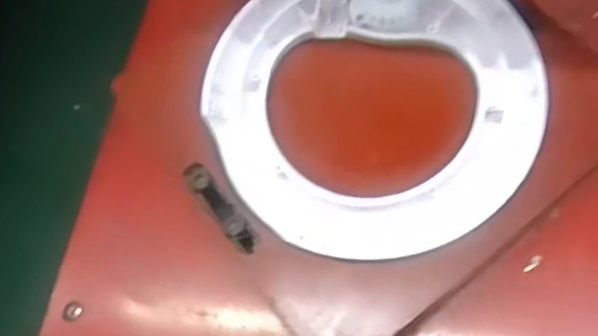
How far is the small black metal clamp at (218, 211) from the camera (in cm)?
24.2
